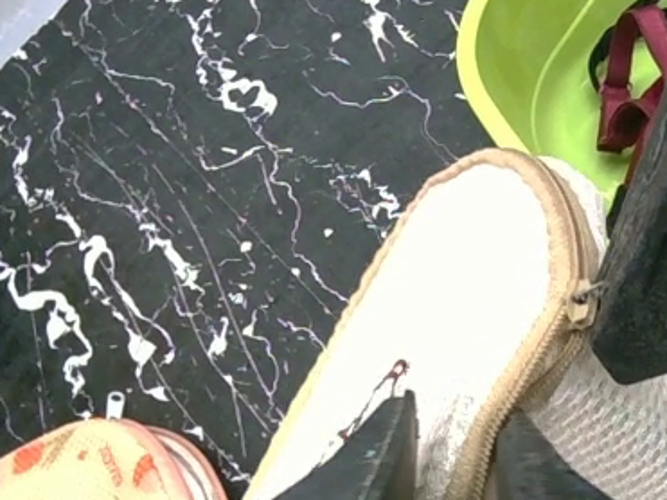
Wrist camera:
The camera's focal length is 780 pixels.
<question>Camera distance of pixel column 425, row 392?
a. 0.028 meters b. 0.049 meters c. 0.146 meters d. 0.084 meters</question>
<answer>c.</answer>
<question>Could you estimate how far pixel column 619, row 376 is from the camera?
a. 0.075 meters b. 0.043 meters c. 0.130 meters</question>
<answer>c.</answer>
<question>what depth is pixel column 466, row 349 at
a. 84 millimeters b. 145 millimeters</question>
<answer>b.</answer>
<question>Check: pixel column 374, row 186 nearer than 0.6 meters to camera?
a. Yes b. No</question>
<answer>a.</answer>
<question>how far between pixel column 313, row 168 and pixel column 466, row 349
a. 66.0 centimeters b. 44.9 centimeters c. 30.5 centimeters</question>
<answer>c.</answer>
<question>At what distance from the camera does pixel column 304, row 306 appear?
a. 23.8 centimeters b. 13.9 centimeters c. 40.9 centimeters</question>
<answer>c.</answer>
